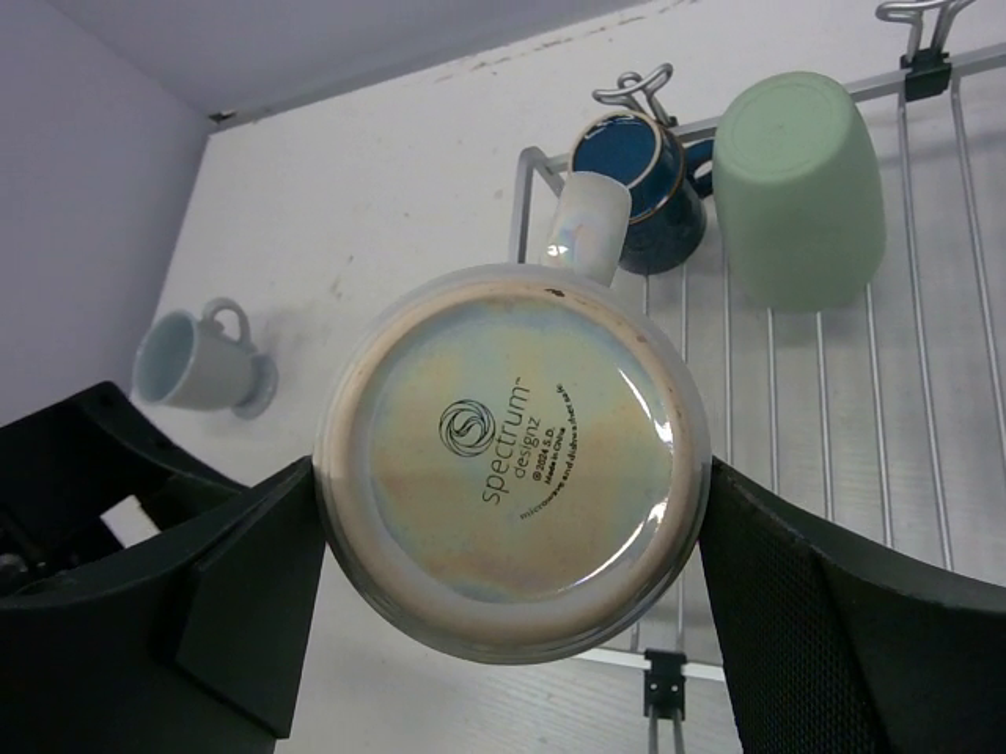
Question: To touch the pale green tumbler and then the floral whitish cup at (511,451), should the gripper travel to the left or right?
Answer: left

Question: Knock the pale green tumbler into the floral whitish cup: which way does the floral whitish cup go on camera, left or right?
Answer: left

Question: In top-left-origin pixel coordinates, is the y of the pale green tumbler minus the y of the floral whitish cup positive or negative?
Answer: negative

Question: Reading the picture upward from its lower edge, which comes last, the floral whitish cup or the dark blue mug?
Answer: the dark blue mug

